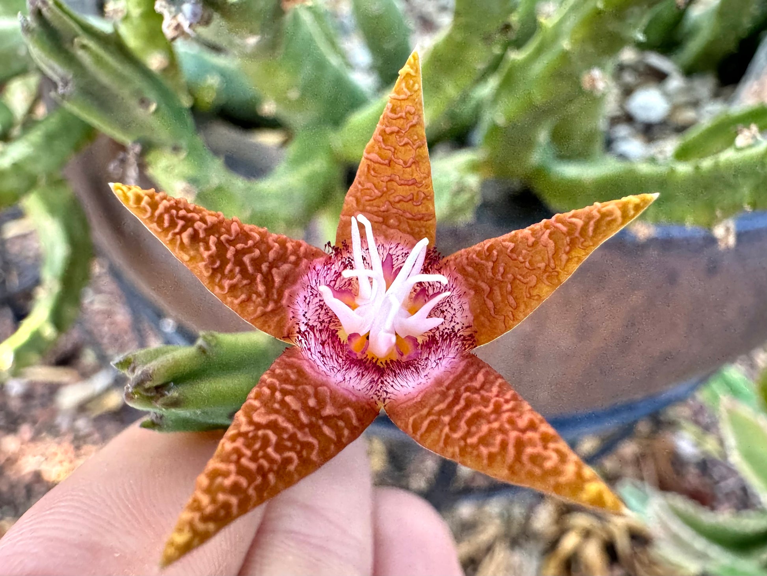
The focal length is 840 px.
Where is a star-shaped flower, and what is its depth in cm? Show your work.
Pixel: (381, 330)
Edge pixels: (251, 391), (653, 199)
Apparent span = sqrt((653 - 251)^2 + (391 - 199)^2) = 445 px
Real span ≈ 4.0 cm
Depth = focal length * real span / apparent span = 840 * 4.0 / 445 = 7.6 cm
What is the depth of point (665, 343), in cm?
10.2
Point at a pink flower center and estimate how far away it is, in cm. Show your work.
Pixel: (381, 315)
Edge pixels: (291, 307), (470, 324)
Apparent span = sqrt((470 - 291)^2 + (324 - 307)^2) = 180 px
Real span ≈ 1.7 cm
Depth = focal length * real span / apparent span = 840 * 1.7 / 180 = 7.9 cm
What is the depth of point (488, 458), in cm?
6.8
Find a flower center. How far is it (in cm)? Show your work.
Pixel: (383, 297)
Edge pixels: (363, 216), (393, 349)
Apparent span = sqrt((393 - 363)^2 + (349 - 216)^2) = 136 px
Real span ≈ 1.3 cm
Depth = focal length * real span / apparent span = 840 * 1.3 / 136 = 8.0 cm
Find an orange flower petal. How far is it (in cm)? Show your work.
Pixel: (496, 434)
Edge pixels: (413, 393), (623, 506)
Apparent span = sqrt((623 - 413)^2 + (506 - 393)^2) = 238 px
Real span ≈ 2.0 cm
Depth = focal length * real span / apparent span = 840 * 2.0 / 238 = 7.1 cm
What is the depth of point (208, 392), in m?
0.077
